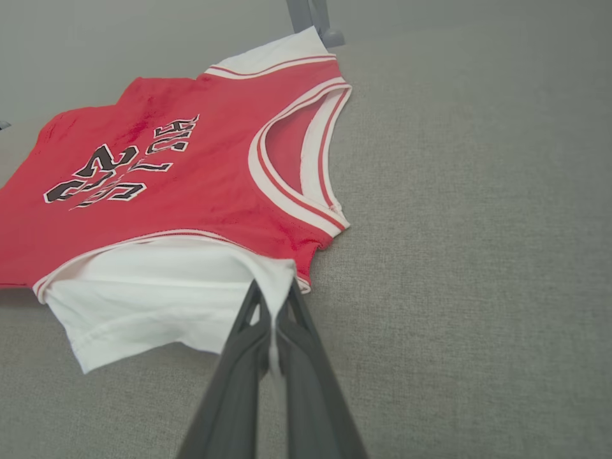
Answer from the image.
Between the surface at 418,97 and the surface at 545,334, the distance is 20 centimetres.
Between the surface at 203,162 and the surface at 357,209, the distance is 15 centimetres.
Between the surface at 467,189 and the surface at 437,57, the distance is 17 centimetres.
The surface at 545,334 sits 17 centimetres from the camera.
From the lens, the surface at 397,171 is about 24 centimetres away.
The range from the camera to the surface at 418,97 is 28 centimetres.
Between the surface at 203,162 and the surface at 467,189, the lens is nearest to the surface at 467,189.
